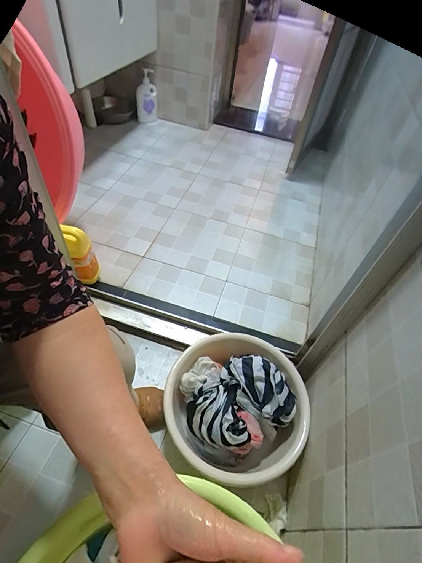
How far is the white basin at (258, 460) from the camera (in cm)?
69.1
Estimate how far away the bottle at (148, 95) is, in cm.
163.0
